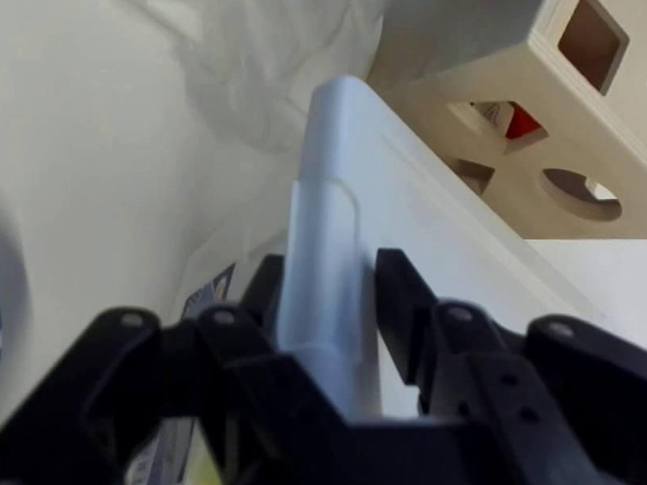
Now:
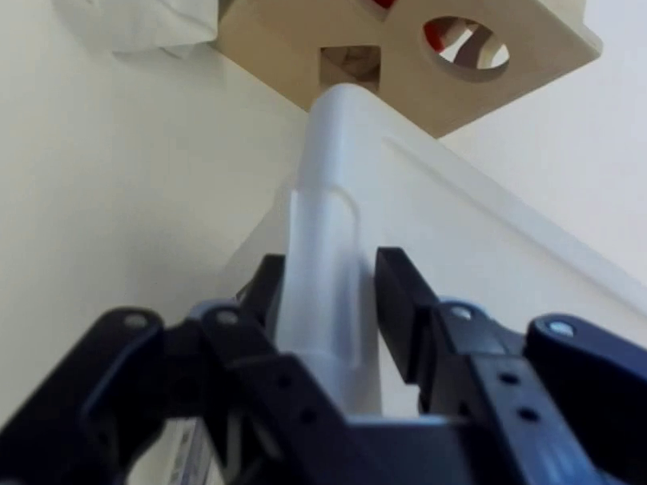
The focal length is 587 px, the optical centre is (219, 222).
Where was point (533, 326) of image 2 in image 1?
on the gripper
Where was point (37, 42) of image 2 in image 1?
[172, 134]
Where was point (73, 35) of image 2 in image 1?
[204, 123]
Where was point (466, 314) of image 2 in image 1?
on the gripper
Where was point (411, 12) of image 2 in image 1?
[536, 159]
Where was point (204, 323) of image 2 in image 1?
on the gripper
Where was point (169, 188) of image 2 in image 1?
hidden
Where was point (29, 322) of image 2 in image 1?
hidden
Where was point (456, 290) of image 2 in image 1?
hidden
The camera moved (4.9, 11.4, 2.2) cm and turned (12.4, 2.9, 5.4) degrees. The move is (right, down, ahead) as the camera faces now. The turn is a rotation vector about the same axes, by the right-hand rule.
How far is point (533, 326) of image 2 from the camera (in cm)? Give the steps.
Match in image 1: it moves with the camera, so can't triangulate
Depth by eye: about 12.4 cm
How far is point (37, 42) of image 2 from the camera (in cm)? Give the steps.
Match in image 1: (172, 134)
Lens distortion: small
With the camera's turn undone = (172, 134) rotated by (-12.4, -2.9, -5.4) degrees = (140, 268)
Parallax in y = 268 - 42 = 226 px
Pixels from centre = 268 - 222 = 46 px
Depth = (focal length * move down - pixels from centre * move ahead) / parallax = (587 * 11.4 - 46 * 2.2) / 226 = (6691.8 - 101.2) / 226 = 6590.6 / 226 = 29.2 cm
